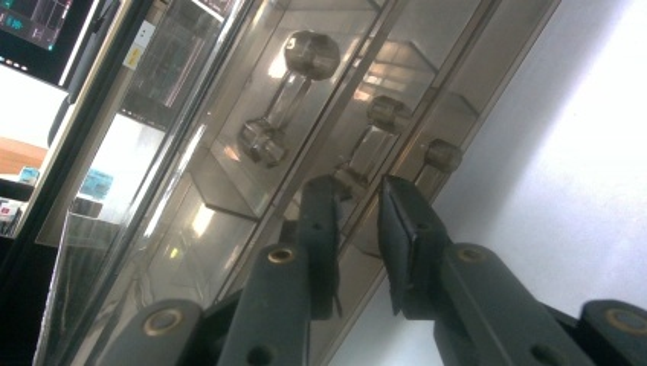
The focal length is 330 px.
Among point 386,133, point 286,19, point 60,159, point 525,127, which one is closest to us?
point 286,19

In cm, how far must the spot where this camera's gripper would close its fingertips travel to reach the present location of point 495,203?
5.5

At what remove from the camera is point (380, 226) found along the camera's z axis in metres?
0.088

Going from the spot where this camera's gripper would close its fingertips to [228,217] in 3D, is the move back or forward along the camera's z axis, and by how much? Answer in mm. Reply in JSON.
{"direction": "back", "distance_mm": 29}

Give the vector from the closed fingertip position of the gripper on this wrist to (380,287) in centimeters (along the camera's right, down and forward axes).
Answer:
(1.5, 3.8, 3.2)

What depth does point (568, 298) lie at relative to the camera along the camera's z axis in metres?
0.099

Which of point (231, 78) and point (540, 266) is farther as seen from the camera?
point (540, 266)

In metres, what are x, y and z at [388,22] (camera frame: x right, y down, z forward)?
(0.019, -0.046, 0.095)

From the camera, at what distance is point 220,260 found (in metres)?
0.089

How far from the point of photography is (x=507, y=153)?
12.6 cm

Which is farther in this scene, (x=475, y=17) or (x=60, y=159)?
(x=60, y=159)

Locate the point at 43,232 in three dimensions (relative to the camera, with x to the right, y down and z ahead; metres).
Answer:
(-0.827, 0.146, 0.969)

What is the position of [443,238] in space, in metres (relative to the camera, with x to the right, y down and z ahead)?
(0.025, 0.012, 0.069)

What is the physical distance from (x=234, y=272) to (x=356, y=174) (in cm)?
4.5

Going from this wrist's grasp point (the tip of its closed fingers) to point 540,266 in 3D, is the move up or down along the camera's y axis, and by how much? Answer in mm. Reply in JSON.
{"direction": "down", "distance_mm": 20}

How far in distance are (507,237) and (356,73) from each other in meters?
0.078

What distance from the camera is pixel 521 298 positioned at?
5.3cm

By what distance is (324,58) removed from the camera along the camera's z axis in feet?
0.250

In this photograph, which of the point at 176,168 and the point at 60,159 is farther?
the point at 60,159

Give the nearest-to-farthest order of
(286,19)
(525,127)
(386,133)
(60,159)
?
(286,19)
(386,133)
(525,127)
(60,159)

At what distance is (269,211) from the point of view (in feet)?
0.296

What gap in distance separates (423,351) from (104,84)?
1.264 meters

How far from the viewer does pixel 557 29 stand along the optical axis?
12.7cm

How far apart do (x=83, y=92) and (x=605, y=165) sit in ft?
4.245

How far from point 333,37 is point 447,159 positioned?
6.5cm

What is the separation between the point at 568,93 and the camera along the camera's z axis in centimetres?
11.7

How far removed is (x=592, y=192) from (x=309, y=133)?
9.1 cm
